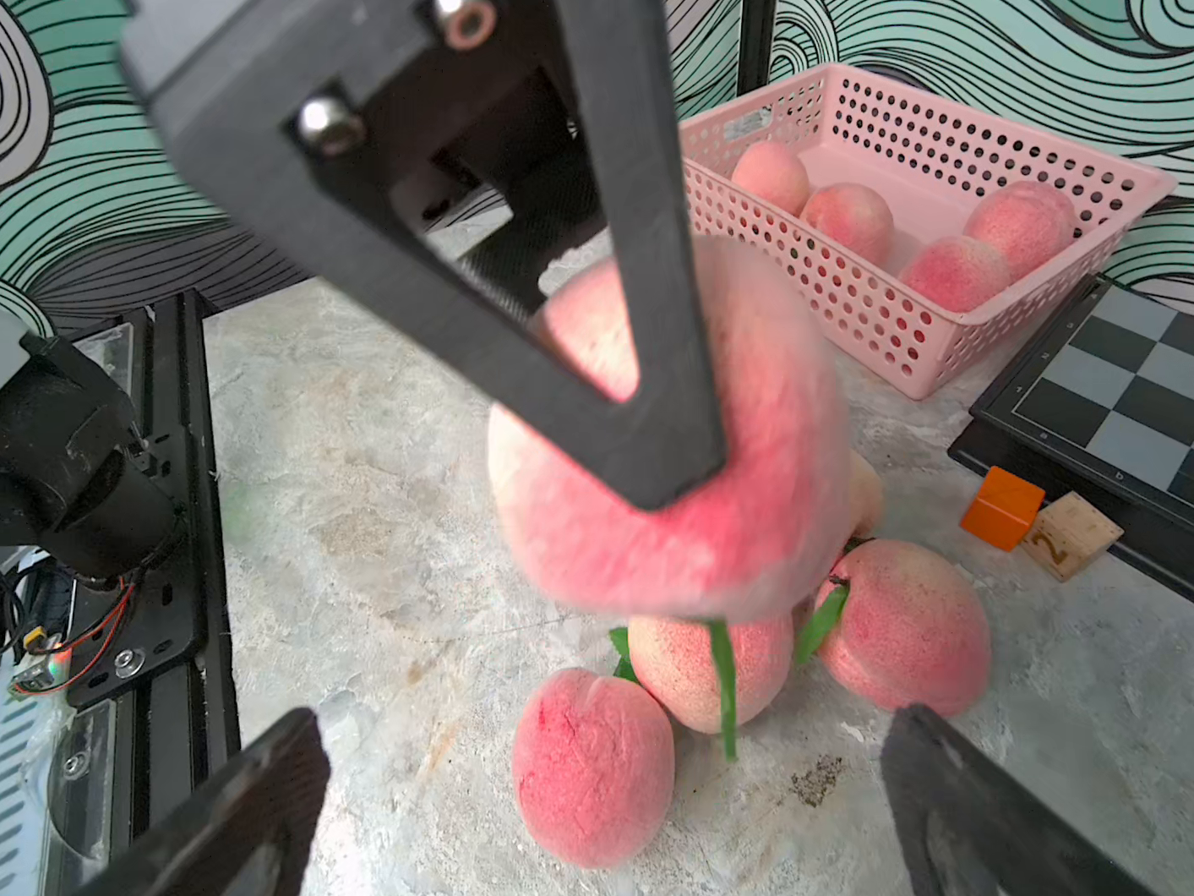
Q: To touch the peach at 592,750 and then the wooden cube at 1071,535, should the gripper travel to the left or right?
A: right
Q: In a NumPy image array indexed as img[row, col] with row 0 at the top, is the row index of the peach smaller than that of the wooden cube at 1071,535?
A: no
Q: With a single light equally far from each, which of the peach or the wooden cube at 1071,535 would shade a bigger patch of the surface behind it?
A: the peach
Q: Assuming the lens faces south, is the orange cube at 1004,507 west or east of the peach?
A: west
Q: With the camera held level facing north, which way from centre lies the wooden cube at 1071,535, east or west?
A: east
